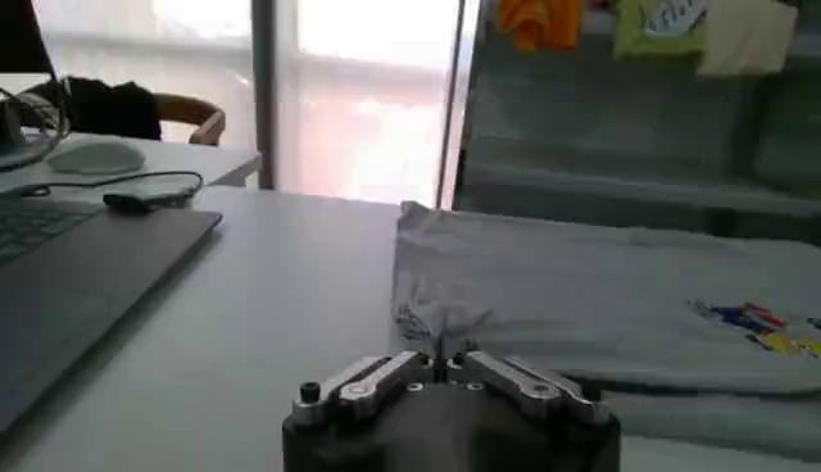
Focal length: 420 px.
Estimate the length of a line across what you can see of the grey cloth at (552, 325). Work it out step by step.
Physical span ≈ 24.2 cm
Edge pixels: (392, 309), (758, 346)
Apparent span = √((758 − 392)² + (346 − 309)²) = 368 px
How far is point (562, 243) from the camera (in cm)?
43.8
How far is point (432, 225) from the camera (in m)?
0.460
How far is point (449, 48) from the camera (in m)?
1.454
